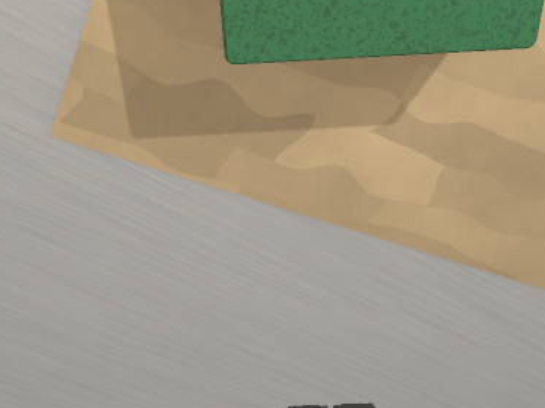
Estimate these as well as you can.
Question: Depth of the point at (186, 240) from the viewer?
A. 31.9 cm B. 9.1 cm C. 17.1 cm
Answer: A.

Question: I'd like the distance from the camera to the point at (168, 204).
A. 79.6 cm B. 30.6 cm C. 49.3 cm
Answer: B.

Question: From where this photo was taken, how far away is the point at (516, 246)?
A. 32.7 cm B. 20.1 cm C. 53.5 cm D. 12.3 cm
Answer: A.

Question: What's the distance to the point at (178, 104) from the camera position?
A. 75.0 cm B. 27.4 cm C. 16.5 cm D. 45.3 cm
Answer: B.

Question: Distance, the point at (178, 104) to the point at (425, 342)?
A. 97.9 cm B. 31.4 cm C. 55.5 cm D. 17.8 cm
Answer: D.

